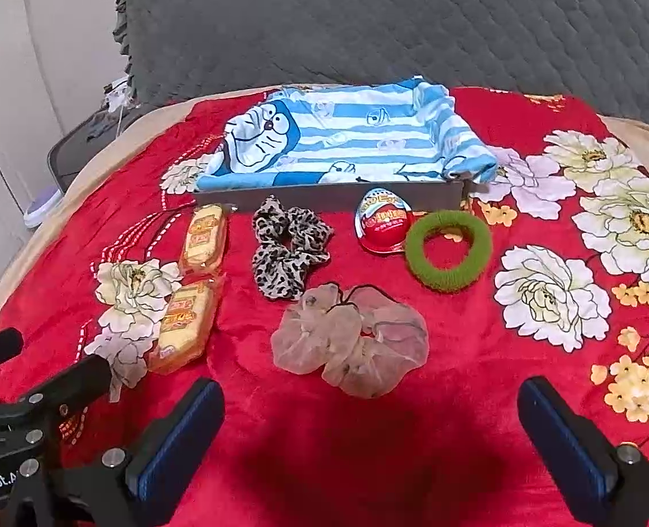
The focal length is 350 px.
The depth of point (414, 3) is 0.564 meters.
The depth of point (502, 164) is 0.391 meters.
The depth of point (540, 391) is 0.086 meters.
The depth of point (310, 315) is 0.240 meters.
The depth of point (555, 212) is 0.309 meters.
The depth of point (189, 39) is 0.696 meters.
